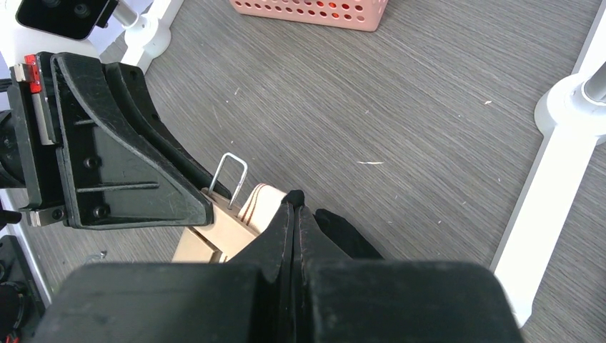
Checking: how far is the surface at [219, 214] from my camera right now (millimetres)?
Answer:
170 mm
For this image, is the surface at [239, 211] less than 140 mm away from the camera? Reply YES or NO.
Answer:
NO
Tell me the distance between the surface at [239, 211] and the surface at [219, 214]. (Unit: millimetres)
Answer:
12 mm
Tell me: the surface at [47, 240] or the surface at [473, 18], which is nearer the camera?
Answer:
the surface at [473, 18]
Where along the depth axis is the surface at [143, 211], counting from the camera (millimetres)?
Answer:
180 mm
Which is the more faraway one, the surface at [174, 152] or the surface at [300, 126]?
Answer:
the surface at [300, 126]
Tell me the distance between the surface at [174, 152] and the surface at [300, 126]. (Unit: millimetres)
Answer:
174 mm
